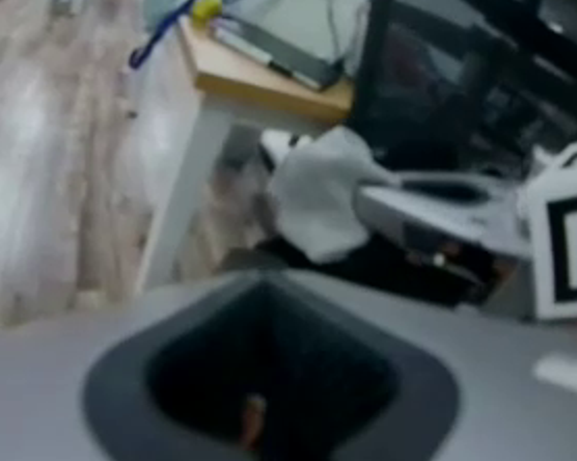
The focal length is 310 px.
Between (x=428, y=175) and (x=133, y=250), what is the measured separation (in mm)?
945

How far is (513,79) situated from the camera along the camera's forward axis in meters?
0.397

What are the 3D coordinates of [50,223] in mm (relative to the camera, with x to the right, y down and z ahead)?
(-742, 25, 852)

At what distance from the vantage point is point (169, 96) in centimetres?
168.5

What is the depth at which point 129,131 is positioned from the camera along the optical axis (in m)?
1.307

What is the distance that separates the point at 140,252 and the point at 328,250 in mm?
861

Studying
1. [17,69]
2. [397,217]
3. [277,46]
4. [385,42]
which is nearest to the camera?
[397,217]

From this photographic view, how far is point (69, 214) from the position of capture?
90.5 cm

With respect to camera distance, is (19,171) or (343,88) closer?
(343,88)

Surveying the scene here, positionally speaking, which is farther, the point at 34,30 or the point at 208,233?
the point at 34,30

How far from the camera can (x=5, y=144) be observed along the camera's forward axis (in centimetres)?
89.8

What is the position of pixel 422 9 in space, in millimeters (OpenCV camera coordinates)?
(192, -281, 332)

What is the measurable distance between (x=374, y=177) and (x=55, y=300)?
2.889 ft

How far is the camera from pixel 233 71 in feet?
1.102

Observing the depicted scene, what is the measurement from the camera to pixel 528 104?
0.419 m

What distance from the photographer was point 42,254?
0.785 metres

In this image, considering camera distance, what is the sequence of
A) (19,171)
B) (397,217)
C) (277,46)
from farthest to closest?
1. (19,171)
2. (277,46)
3. (397,217)

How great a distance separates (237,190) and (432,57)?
1132mm

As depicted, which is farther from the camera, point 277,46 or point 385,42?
point 277,46

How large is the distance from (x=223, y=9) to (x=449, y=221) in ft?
1.850

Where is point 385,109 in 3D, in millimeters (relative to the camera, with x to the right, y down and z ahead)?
(135, -157, 393)

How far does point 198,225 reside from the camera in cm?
116.2

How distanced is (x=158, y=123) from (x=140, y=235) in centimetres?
74.6
